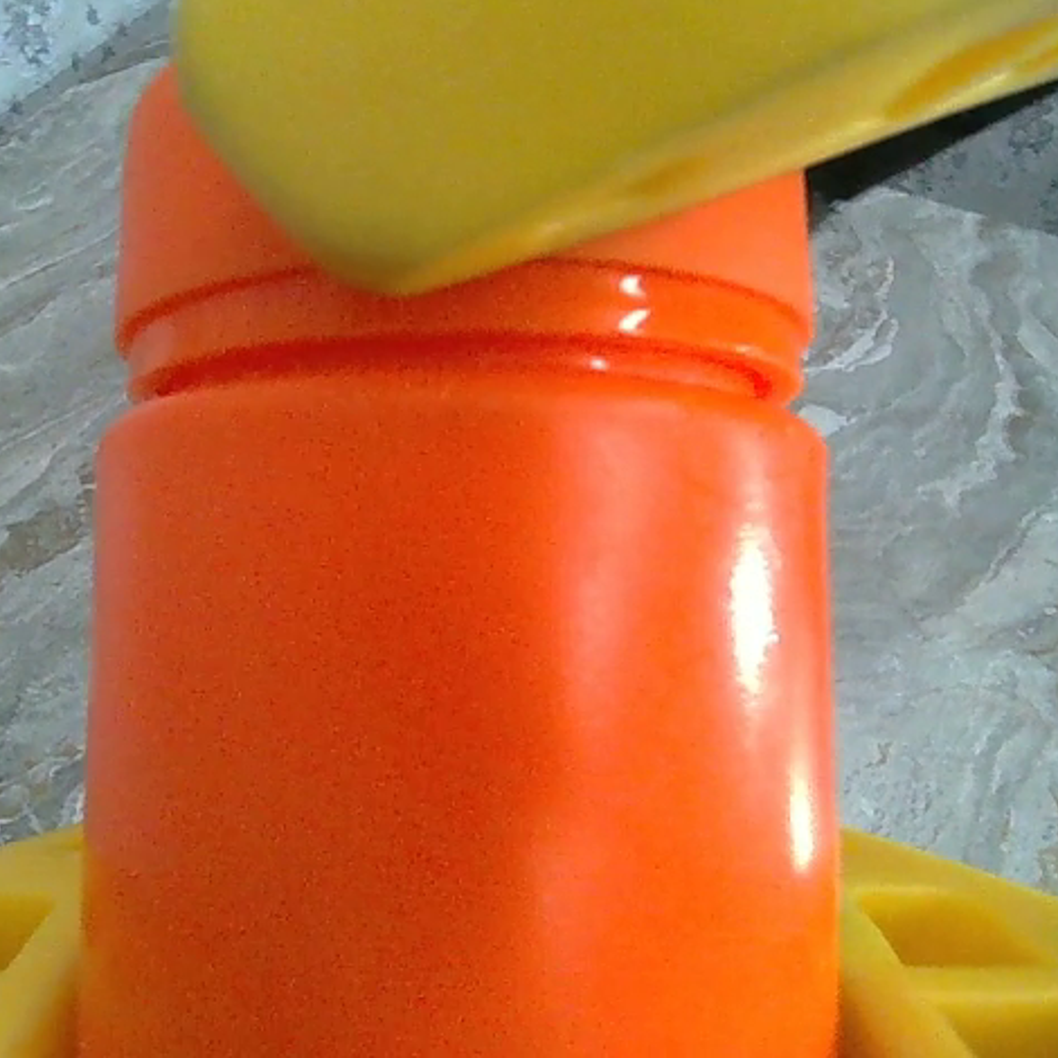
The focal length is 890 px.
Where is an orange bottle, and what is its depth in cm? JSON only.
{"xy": [462, 743], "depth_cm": 4.9}
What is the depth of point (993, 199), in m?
0.600
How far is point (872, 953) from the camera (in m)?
0.060
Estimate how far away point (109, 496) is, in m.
0.058
